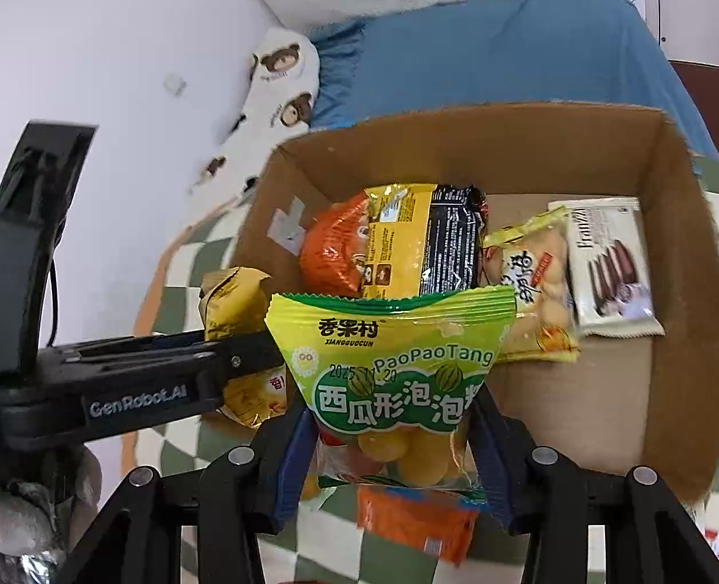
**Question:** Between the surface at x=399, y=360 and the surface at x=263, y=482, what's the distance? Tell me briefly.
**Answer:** Roughly 0.046m in a straight line.

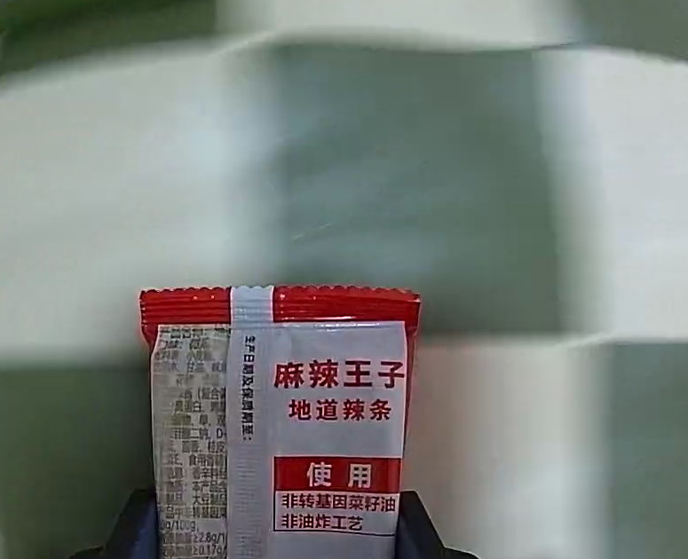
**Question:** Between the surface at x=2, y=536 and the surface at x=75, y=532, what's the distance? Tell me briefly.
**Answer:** Roughly 0.025m in a straight line.

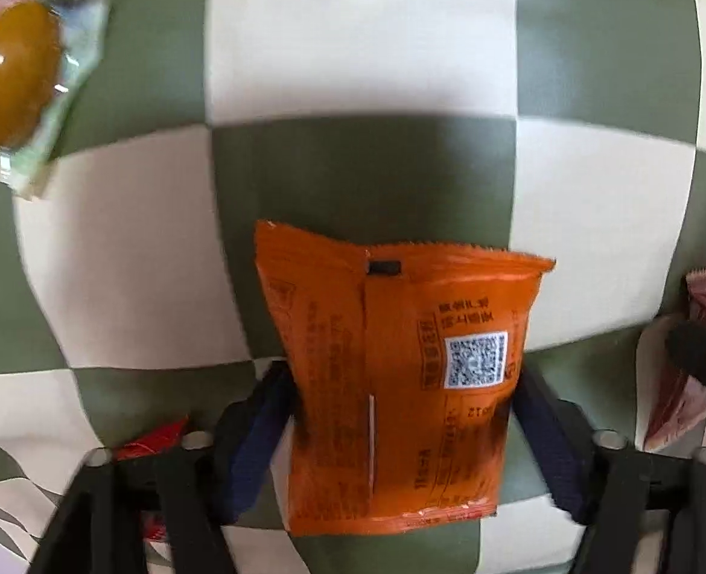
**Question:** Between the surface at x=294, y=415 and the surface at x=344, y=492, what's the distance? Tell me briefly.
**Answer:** Roughly 0.027m in a straight line.

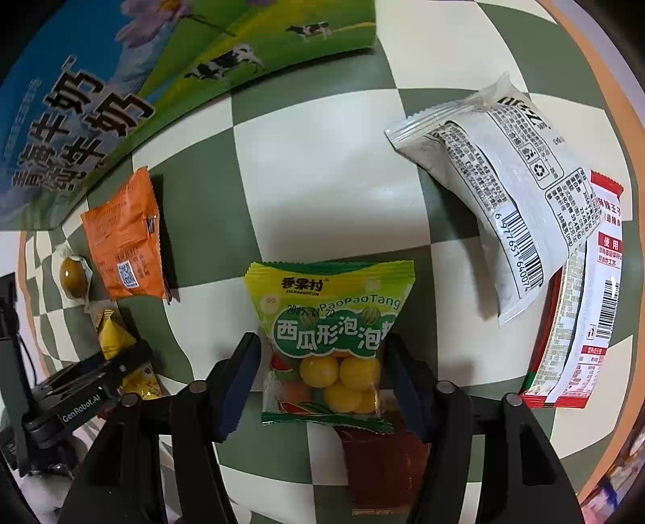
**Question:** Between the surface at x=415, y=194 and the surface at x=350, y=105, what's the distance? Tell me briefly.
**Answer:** Roughly 0.049m in a straight line.

